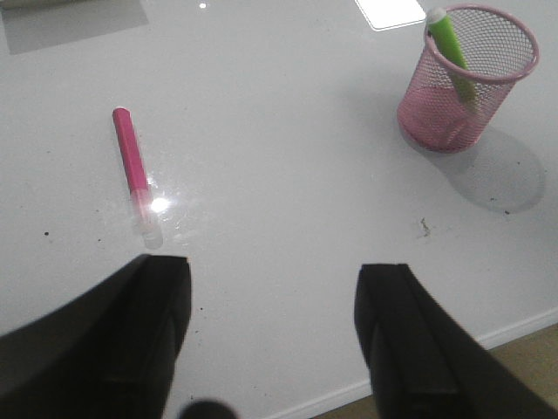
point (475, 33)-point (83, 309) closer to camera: Point (83, 309)
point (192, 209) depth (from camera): 0.369 m
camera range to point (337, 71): 0.456 m
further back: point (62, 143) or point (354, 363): Point (62, 143)
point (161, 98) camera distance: 0.432 m
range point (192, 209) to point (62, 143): 0.144 m
